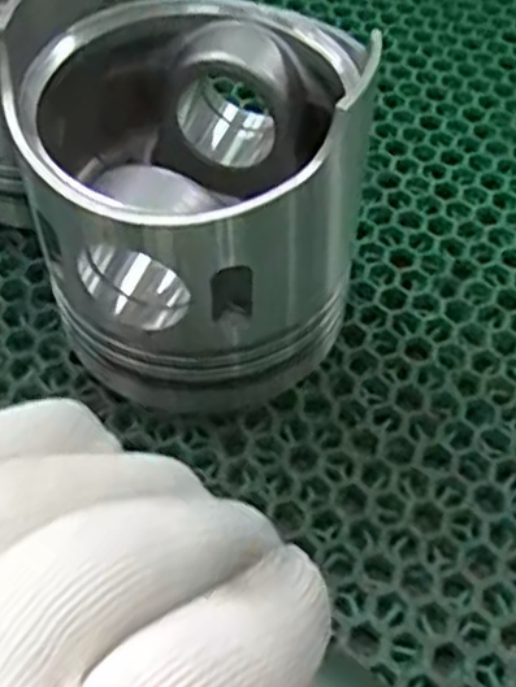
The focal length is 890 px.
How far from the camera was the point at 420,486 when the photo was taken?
28.4cm

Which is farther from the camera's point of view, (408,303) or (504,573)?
(408,303)

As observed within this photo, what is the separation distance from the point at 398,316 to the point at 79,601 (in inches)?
8.39

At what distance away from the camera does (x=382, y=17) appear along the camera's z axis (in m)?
0.435

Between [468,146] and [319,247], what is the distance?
14.4cm

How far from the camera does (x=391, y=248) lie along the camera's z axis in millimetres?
345

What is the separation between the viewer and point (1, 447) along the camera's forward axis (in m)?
0.157

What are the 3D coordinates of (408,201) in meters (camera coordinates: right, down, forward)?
(0.061, -0.057, 0.359)

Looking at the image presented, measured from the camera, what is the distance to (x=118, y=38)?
0.282 meters

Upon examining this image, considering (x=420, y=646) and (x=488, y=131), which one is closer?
(x=420, y=646)

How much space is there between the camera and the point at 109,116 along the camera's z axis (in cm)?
30.2

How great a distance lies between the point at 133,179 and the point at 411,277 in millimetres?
127

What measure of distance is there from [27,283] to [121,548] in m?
0.211

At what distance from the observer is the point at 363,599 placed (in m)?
0.263

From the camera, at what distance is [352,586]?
26.5 cm

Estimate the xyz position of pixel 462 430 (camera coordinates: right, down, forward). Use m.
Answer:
(0.068, 0.029, 0.296)

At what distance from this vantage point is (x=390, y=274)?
33.6 centimetres

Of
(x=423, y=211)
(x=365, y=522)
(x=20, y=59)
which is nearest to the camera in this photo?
(x=20, y=59)

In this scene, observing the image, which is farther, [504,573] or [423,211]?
[423,211]

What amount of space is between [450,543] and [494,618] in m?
0.025

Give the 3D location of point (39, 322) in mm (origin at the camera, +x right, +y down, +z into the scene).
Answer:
(-79, -8, 322)

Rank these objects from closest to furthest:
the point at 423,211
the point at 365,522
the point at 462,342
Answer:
1. the point at 365,522
2. the point at 462,342
3. the point at 423,211

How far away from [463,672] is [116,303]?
14.3cm
